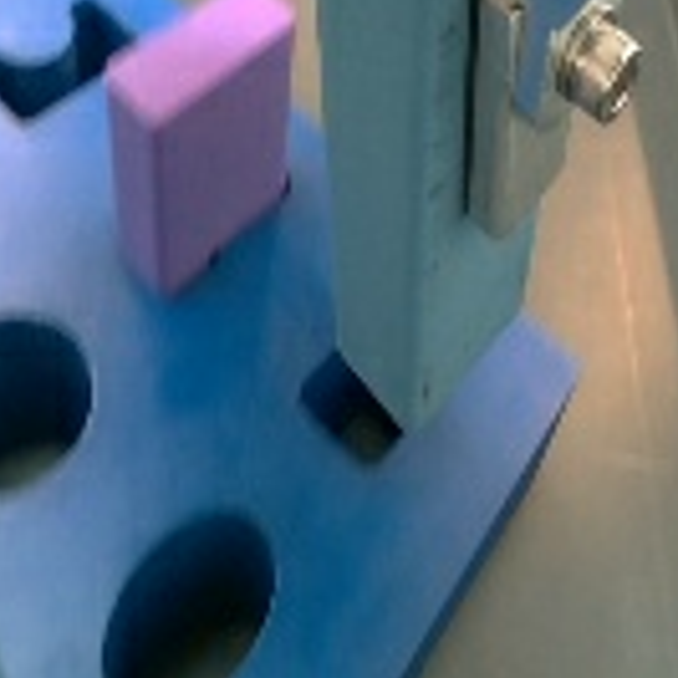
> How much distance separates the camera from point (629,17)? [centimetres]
roughly 42.7cm
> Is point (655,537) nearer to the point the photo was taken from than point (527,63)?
no
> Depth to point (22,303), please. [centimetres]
roughly 23.0cm
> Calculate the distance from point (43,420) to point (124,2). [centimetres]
roughly 12.1cm
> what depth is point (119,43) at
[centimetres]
roughly 29.8cm
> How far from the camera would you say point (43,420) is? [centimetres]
roughly 25.7cm
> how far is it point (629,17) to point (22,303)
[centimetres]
roughly 34.4cm
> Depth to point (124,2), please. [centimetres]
roughly 29.8cm
